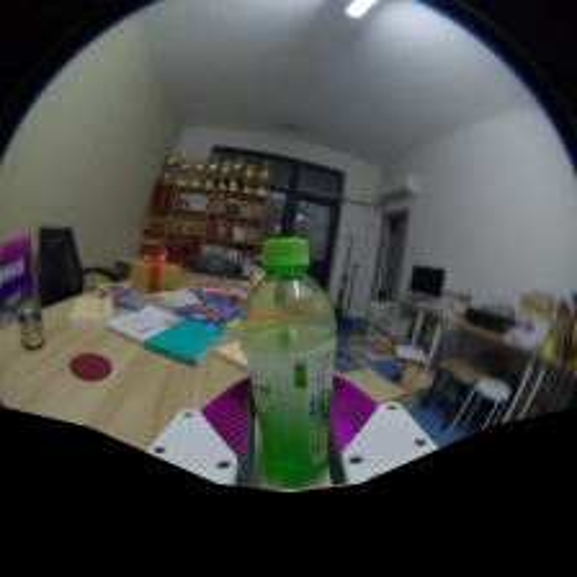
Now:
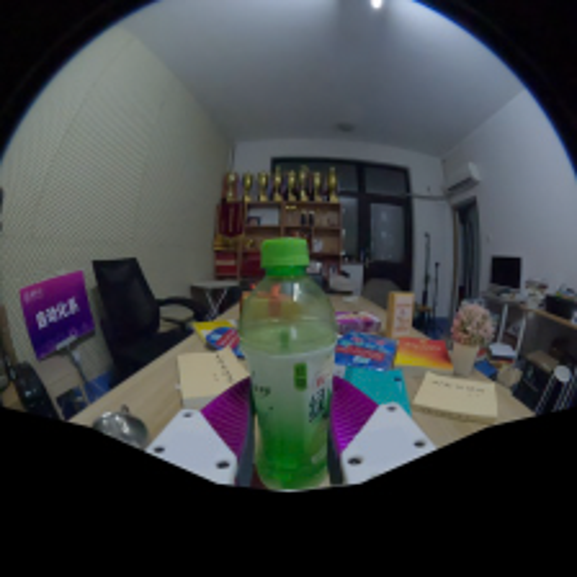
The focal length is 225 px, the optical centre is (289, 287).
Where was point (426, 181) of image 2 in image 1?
[360, 187]
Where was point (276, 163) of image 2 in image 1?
[217, 152]
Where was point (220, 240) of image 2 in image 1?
[149, 220]
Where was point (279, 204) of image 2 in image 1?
[209, 191]
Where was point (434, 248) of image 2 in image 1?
[356, 251]
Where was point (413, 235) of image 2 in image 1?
[336, 236]
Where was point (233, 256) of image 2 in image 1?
[159, 236]
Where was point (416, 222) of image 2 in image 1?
[341, 225]
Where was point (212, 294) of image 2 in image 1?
hidden
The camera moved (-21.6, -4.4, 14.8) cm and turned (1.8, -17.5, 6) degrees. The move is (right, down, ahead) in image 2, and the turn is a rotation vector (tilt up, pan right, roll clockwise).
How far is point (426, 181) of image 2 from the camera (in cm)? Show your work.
Same point in image 1: (360, 187)
Lens distortion: too large to triangulate
Estimated depth ≈ 305.2 cm
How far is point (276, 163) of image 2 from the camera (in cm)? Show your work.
Same point in image 1: (217, 152)
Lens distortion: too large to triangulate
Estimated depth ≈ 324.0 cm
